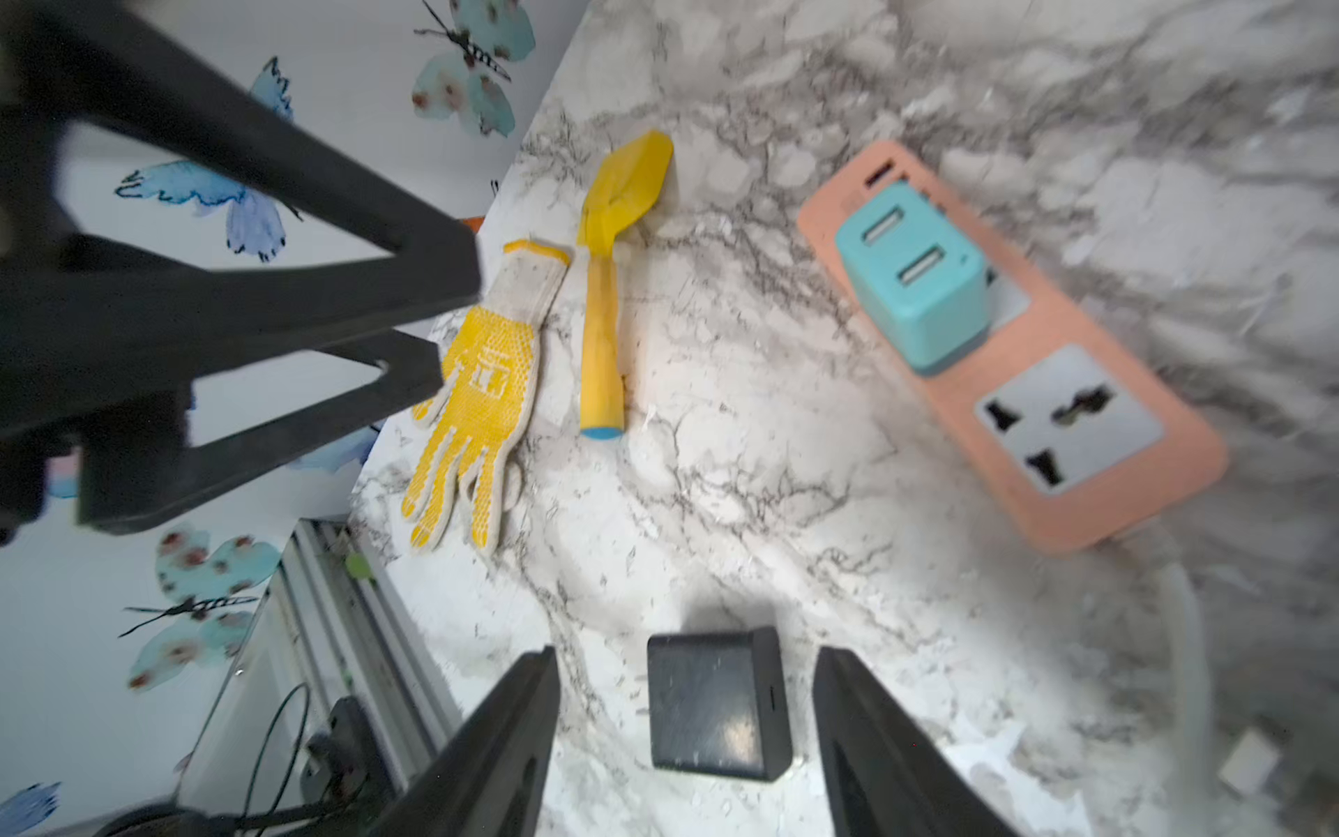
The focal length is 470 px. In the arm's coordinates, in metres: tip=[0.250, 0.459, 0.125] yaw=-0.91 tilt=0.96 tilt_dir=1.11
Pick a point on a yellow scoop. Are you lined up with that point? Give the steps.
Yellow scoop: pixel (625, 190)
Where the gripper would land if lowered vertically: (831, 646)
Offset right in the picture: about -0.086 m
Offset up in the picture: about 0.233 m
Picture right, in the arm's axes = (cos(yaw), sin(yaw)) = (cos(-0.91), sin(-0.91)) = (0.614, -0.790)
Picture up, in the arm's axes = (-sin(yaw), cos(yaw)) = (0.790, 0.614)
Move = offset right * picture right + offset up * picture up = -0.086 * (0.614, -0.790) + 0.233 * (0.790, 0.614) = (0.131, 0.211) m
Goal = tip + move = (0.250, 0.459) + (0.131, 0.211) = (0.381, 0.670) m
Length of the move = sqrt(0.131^2 + 0.211^2) = 0.248 m
Lined up (within 0.02 m)? 0.248 >= 0.02, so no
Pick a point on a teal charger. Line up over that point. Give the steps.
Teal charger: pixel (913, 266)
Where the gripper would land if lowered vertically: (831, 646)
Offset right in the picture: about 0.055 m
Offset up in the picture: about 0.099 m
Picture right, in the arm's axes = (cos(yaw), sin(yaw)) = (cos(-0.91), sin(-0.91)) = (0.614, -0.790)
Picture up, in the arm's axes = (-sin(yaw), cos(yaw)) = (0.790, 0.614)
Move = offset right * picture right + offset up * picture up = 0.055 * (0.614, -0.790) + 0.099 * (0.790, 0.614) = (0.112, 0.017) m
Goal = tip + move = (0.250, 0.459) + (0.112, 0.017) = (0.362, 0.476) m
Length of the move = sqrt(0.112^2 + 0.017^2) = 0.113 m
Already lined up (within 0.02 m)? 0.113 >= 0.02, so no
